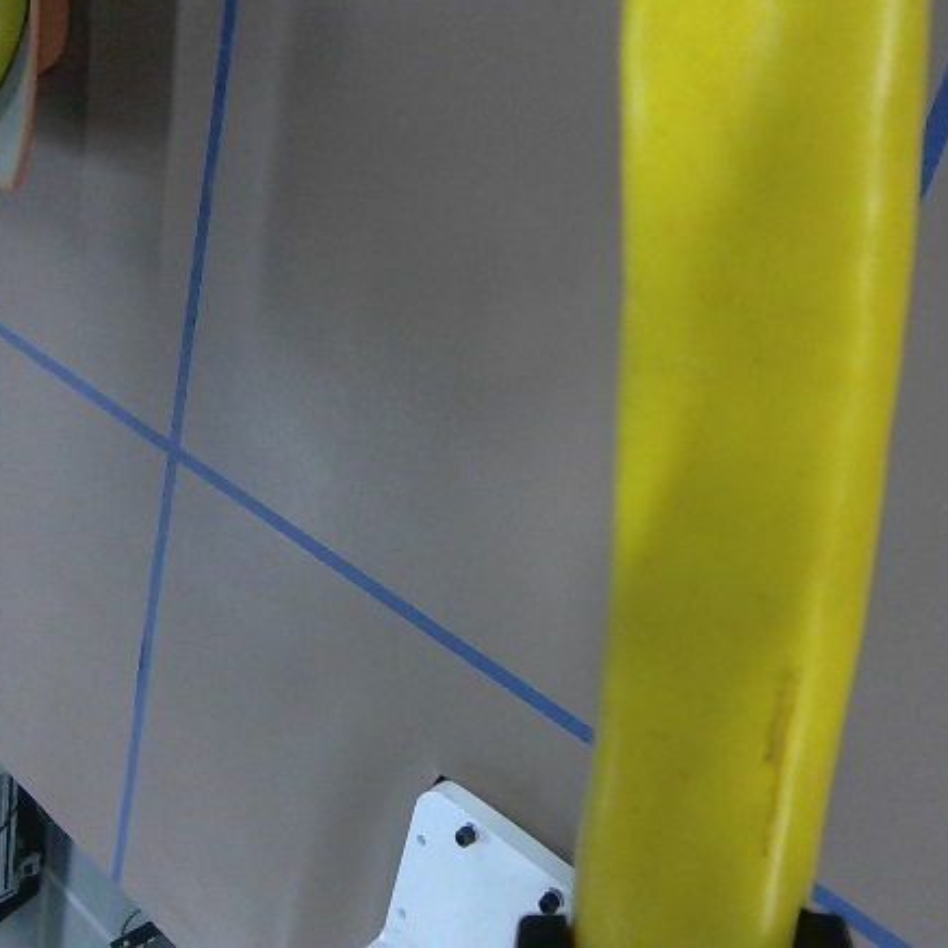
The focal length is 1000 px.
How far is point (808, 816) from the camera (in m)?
0.14
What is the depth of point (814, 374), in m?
0.12
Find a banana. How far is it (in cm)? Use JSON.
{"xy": [777, 20], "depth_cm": 11.3}
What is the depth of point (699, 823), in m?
0.13
